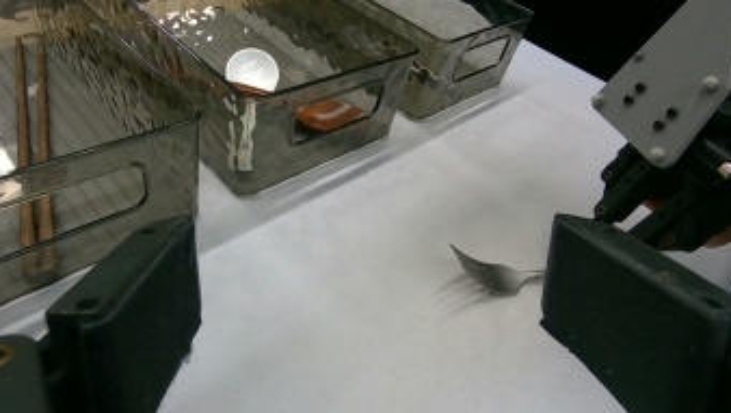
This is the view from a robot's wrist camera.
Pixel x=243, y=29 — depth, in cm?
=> 46.9 cm
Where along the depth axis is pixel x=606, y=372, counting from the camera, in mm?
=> 83 mm
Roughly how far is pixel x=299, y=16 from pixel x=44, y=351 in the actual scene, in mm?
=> 408 mm
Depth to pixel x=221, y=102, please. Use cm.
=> 26.6 cm
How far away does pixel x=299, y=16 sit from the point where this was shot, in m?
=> 0.422 m
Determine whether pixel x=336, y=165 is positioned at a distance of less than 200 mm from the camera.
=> no
